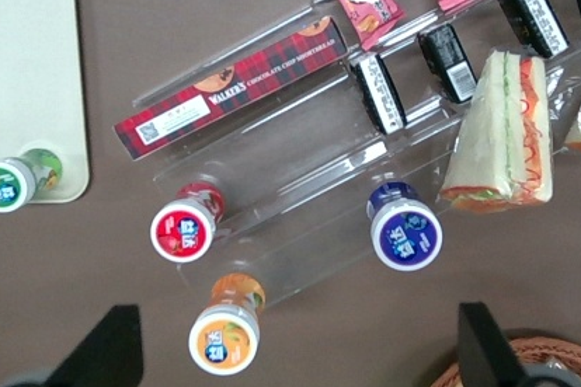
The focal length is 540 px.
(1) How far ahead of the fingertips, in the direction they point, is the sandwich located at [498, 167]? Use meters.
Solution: 0.248 m.
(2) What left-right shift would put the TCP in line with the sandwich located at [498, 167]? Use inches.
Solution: 5.0 in right.
